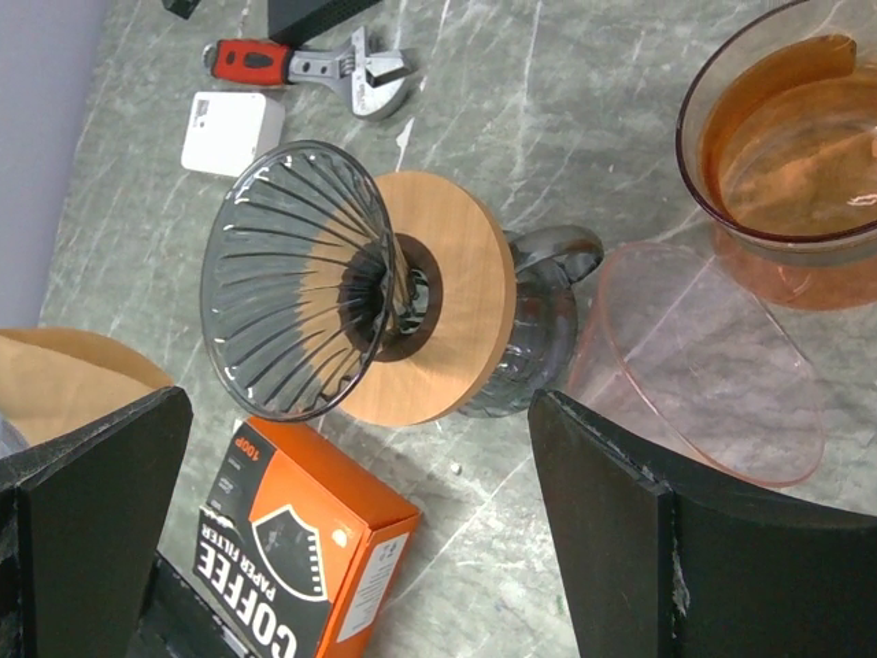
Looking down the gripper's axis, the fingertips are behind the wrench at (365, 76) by 32.6 cm.
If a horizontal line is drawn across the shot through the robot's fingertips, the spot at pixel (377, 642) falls below it.
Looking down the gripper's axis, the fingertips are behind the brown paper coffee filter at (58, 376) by 11.7 cm.
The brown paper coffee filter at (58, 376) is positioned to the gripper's left.
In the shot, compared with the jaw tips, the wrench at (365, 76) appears higher.
